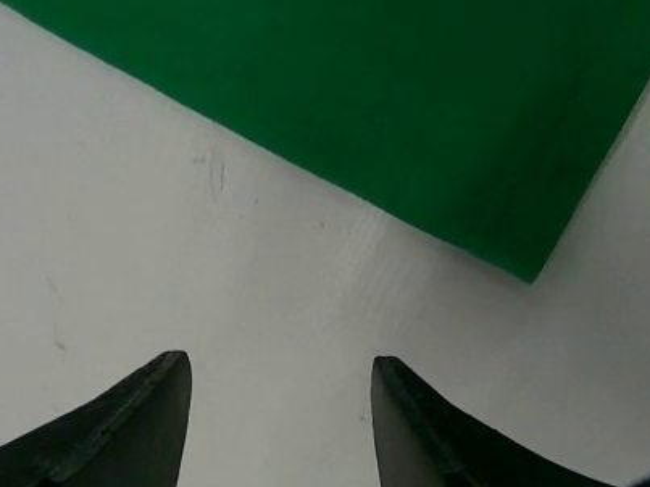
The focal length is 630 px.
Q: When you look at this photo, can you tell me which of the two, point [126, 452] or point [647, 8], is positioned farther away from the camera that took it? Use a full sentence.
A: When point [126, 452] and point [647, 8] are compared by camera distance, the farther is point [647, 8].
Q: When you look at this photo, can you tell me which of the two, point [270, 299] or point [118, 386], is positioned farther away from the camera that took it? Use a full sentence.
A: When point [270, 299] and point [118, 386] are compared by camera distance, the farther is point [270, 299].
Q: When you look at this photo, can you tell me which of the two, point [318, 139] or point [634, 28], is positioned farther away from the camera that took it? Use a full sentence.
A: When point [318, 139] and point [634, 28] are compared by camera distance, the farther is point [318, 139].
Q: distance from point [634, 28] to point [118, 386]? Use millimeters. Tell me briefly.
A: Straight-line distance, point [634, 28] to point [118, 386]: 145 mm.
